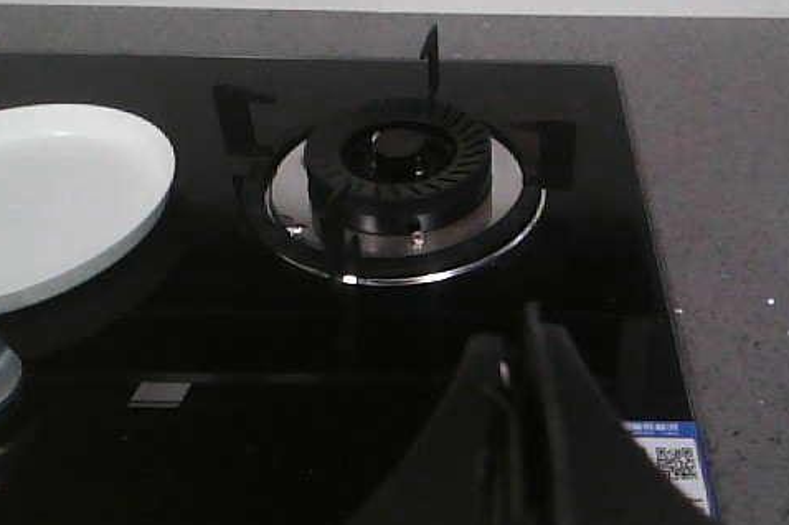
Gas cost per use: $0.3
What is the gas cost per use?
The gas cost per use is $0.3.
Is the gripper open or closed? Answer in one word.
Closed
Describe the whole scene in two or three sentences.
A black glass gas stove is set into a speckled grey countertop, with a bare burner near the middle of the view. A white pan or plate is partly visible on the left. The dark gripper reaches in from the bottom, near a blue and white label with a QR code.
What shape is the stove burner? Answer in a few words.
Round, like a ring
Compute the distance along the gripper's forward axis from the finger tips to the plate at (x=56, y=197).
0.340 metres
